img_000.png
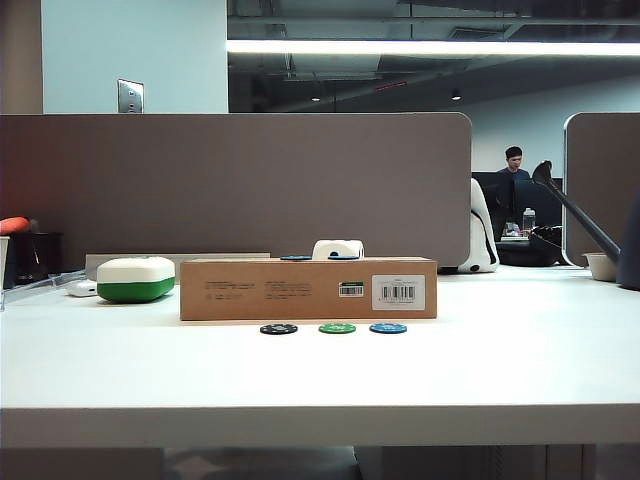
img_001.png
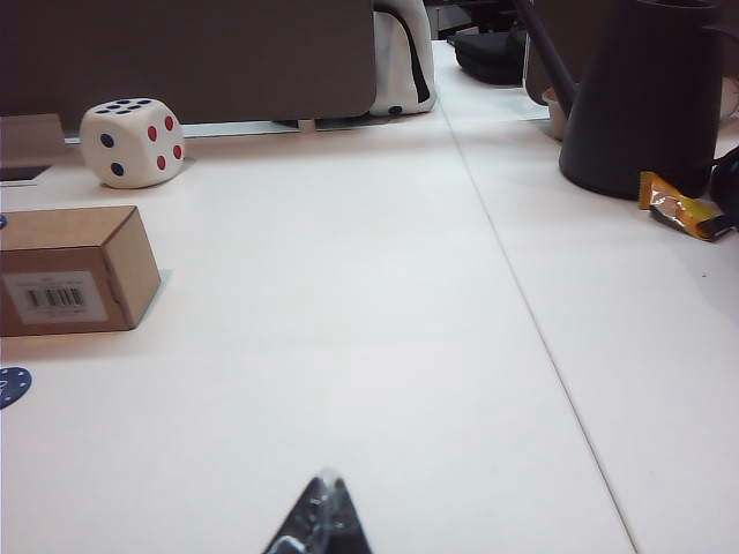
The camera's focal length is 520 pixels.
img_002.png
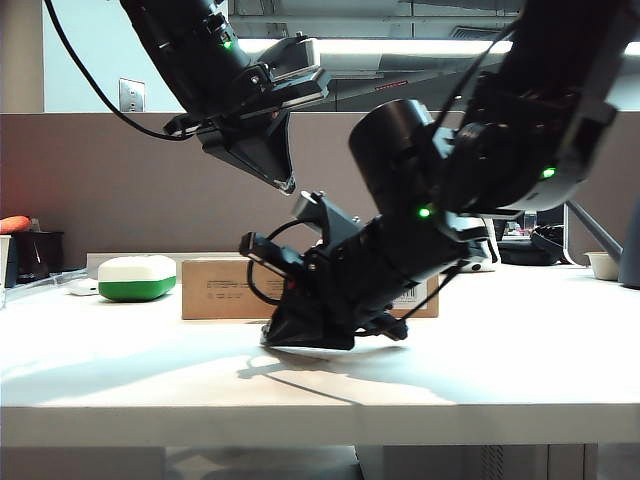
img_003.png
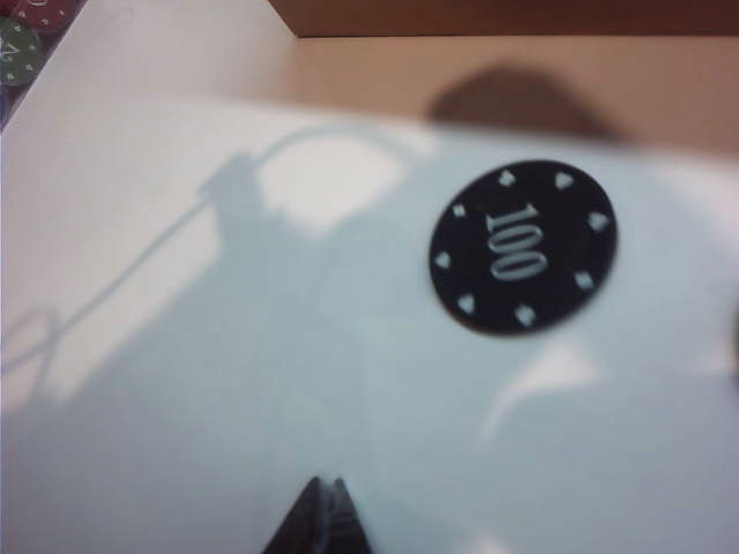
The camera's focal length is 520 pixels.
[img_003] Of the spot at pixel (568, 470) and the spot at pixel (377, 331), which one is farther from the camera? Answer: the spot at pixel (377, 331)
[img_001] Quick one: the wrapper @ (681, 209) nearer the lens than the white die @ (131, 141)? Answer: yes
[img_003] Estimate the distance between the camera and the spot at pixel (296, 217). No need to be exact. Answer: 15 centimeters
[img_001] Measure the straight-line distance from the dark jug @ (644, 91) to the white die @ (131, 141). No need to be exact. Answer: 52 centimeters
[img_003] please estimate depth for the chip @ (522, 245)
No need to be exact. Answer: 11 centimeters
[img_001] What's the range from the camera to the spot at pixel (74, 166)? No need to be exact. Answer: 67 centimeters
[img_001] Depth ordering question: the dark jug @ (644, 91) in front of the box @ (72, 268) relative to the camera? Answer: no
